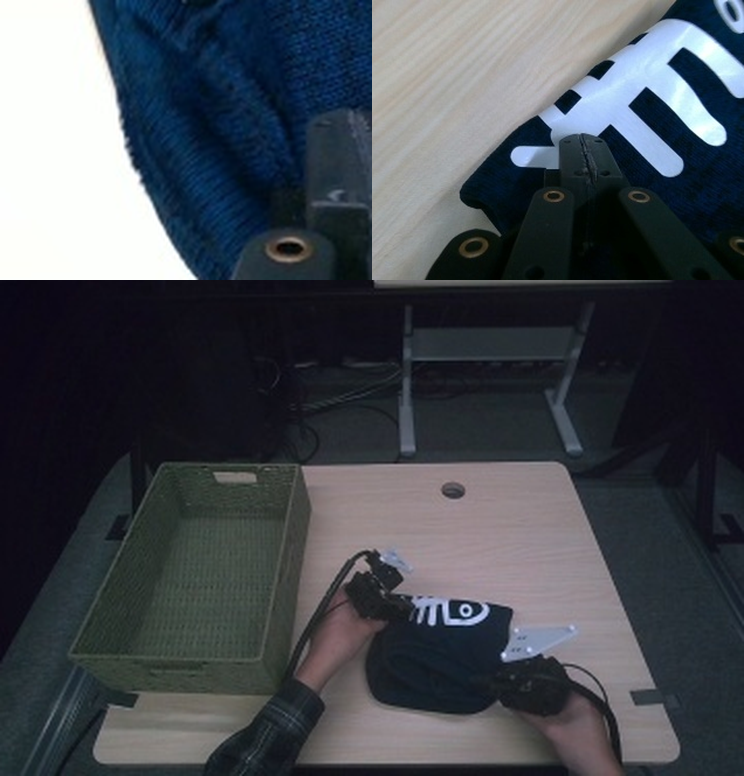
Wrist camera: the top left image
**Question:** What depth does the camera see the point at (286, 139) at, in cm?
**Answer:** approximately 11.8cm

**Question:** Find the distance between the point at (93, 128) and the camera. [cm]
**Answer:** approximately 16.1cm

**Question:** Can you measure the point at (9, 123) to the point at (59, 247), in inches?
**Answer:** approximately 1.7in

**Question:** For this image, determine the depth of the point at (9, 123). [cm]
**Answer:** approximately 17.1cm

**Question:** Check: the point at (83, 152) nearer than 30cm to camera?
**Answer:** yep

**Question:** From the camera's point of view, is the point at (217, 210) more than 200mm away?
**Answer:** nope

